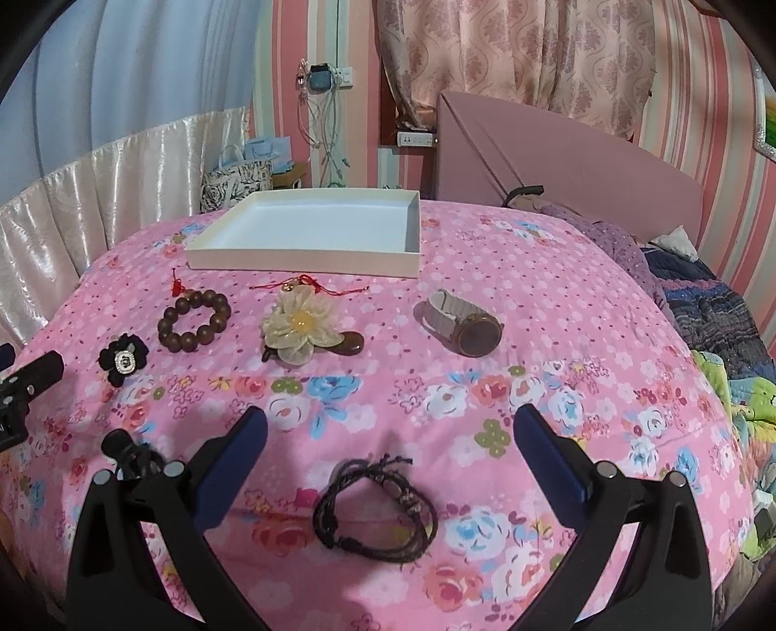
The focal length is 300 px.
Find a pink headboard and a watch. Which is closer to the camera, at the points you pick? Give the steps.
Pink headboard: at (497, 145), depth: about 100.3 cm
Watch: at (473, 331), depth: about 25.1 cm
Compare the depths: 25.1 < 100.3
Answer: watch
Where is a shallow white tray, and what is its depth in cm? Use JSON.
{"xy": [327, 231], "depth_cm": 44.3}
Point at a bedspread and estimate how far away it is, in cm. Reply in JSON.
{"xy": [588, 351], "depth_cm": 26.0}
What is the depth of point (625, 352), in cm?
25.4
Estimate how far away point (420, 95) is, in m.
0.977
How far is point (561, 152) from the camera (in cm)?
101.0
